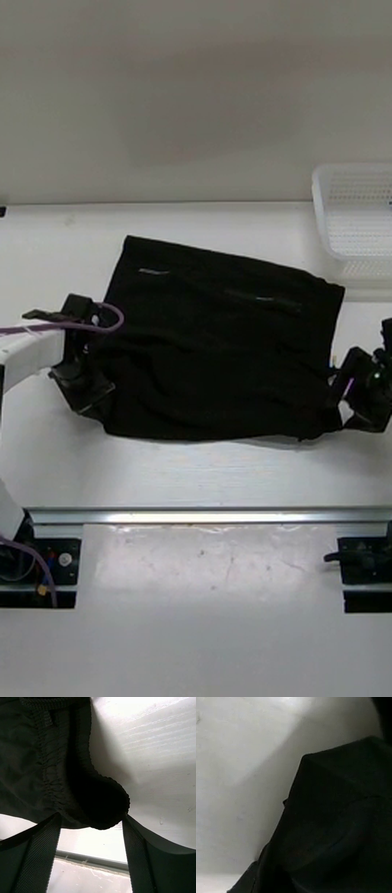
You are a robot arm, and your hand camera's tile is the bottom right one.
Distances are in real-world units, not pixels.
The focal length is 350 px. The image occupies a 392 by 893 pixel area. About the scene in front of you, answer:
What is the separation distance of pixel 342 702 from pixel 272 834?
0.056 metres

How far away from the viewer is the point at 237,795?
0.374 ft

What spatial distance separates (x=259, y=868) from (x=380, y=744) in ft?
0.207

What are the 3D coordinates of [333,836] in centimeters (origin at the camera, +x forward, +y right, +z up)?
(12.1, 1.4, -1.4)

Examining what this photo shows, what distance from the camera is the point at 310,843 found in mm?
123

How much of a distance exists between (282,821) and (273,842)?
0.037ft

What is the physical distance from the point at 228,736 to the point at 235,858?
0.059 m

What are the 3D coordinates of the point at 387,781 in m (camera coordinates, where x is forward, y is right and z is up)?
(0.108, 0.028, 0.004)

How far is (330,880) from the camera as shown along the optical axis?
0.135 meters

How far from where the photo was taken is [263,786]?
0.112 m

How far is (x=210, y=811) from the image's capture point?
0.386 feet

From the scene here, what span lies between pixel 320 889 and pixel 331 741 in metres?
0.062

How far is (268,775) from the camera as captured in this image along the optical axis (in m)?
0.109

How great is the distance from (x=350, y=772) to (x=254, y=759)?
0.029 m

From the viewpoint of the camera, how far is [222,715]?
93 millimetres

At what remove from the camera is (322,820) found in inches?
4.63

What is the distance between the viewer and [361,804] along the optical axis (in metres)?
0.113

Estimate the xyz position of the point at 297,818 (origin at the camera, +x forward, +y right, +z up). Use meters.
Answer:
(0.118, 0.001, -0.008)
